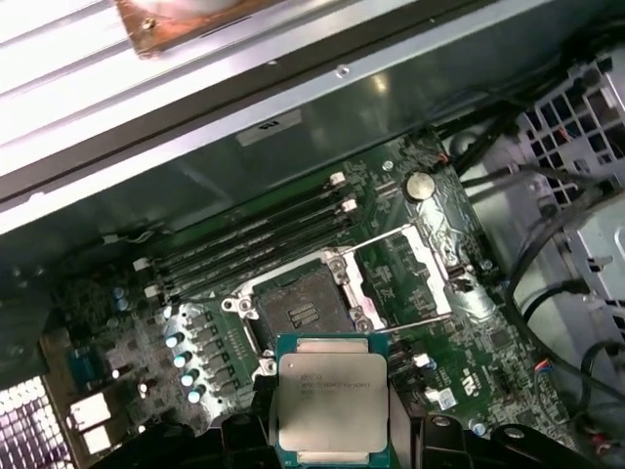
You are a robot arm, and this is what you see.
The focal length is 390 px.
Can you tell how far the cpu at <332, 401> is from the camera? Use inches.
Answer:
Depth: 5.9 inches.
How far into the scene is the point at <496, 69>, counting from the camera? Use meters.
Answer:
It's about 0.232 meters away.
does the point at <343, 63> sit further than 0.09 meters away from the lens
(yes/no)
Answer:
Yes
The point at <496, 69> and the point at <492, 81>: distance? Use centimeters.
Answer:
~2.0 centimeters
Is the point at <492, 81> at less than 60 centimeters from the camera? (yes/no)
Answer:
Yes
